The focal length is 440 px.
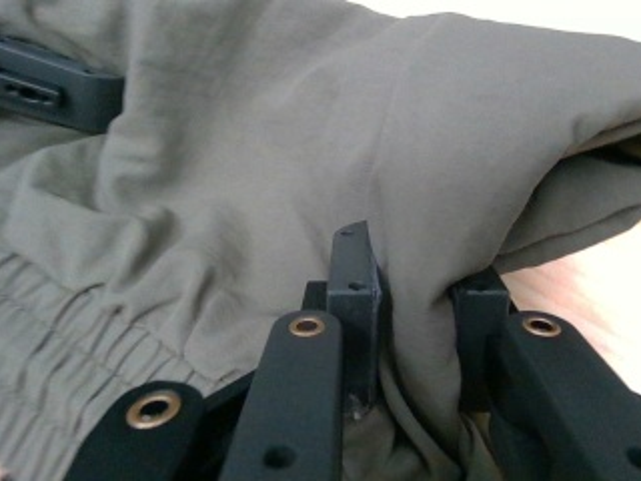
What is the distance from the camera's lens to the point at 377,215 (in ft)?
0.303

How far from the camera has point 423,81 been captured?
8.9 cm

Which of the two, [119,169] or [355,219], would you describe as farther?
[119,169]

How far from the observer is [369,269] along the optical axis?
3.32 inches

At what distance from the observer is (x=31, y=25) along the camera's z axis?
168mm

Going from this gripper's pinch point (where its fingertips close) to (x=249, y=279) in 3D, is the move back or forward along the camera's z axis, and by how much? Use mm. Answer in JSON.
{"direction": "forward", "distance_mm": 31}

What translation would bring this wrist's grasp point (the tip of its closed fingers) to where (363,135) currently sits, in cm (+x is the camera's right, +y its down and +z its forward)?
(-0.6, -3.5, 0.5)

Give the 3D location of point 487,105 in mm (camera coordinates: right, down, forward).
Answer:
(30, -25, 77)

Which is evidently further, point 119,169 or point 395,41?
point 119,169

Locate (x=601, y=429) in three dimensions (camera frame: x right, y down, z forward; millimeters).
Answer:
(33, 22, 48)

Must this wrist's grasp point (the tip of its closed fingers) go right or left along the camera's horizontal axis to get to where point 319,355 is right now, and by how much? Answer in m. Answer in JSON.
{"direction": "left", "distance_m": 0.018}

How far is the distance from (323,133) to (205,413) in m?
0.100

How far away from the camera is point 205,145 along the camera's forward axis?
173mm

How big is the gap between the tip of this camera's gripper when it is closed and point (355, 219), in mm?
15

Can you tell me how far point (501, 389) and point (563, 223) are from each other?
2.36 inches

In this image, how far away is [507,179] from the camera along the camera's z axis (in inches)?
2.80

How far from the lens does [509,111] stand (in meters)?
0.074

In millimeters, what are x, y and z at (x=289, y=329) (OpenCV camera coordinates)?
(-5, 15, 72)

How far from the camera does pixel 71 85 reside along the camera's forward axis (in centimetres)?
15.5

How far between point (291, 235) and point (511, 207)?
7.9 cm

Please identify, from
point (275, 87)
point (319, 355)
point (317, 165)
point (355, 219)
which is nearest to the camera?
point (319, 355)

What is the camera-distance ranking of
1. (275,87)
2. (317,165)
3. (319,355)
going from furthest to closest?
(275,87), (317,165), (319,355)

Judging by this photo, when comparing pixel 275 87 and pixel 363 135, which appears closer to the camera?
pixel 363 135

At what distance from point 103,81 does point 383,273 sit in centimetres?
12.7

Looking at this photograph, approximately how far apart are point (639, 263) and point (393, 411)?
0.111 meters

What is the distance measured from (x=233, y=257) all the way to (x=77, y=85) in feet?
0.264

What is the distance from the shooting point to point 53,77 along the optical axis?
0.153 metres
